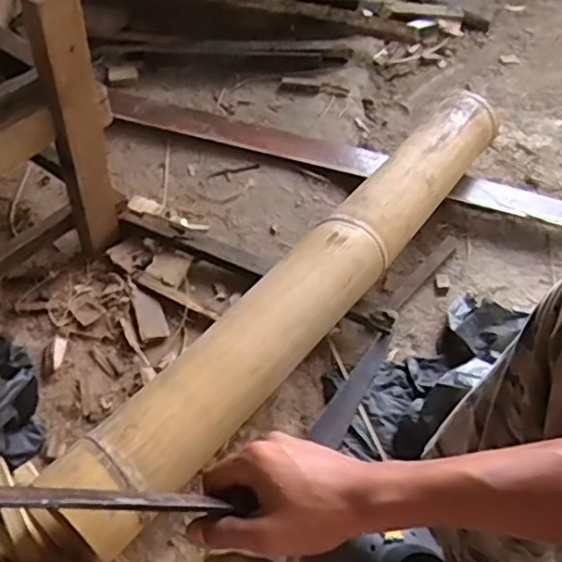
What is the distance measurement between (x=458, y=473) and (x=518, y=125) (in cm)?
111.6

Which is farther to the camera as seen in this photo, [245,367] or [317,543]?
[245,367]

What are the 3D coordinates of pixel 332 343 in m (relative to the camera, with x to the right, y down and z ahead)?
(0.078, 0.095, 0.940)

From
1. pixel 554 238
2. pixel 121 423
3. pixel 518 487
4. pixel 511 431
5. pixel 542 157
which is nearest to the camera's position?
pixel 518 487

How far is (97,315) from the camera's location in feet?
3.04

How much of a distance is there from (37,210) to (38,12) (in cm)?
42.6

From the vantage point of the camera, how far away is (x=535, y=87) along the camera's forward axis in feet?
4.64

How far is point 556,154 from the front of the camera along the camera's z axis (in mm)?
1291

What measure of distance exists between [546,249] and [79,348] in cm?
81.2

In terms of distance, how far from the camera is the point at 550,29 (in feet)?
5.15

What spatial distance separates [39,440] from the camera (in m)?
0.79

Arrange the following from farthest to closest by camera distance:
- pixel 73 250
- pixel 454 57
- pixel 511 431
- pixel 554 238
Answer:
pixel 454 57 > pixel 554 238 > pixel 73 250 > pixel 511 431

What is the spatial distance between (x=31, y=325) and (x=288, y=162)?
52.3 cm

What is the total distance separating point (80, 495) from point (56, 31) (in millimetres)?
551

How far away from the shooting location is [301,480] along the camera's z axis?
396 millimetres

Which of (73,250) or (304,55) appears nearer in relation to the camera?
(73,250)

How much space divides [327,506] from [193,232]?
67.7 centimetres

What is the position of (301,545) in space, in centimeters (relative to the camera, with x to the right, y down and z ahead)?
(1.3, 16.5, 38.7)

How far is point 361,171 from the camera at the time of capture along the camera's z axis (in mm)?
1140

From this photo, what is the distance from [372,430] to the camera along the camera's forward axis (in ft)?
2.86

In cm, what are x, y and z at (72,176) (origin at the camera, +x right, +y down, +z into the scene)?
(-28.8, -14.5, 86.7)

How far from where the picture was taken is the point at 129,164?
3.839 feet

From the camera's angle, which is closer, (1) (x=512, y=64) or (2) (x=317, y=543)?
(2) (x=317, y=543)
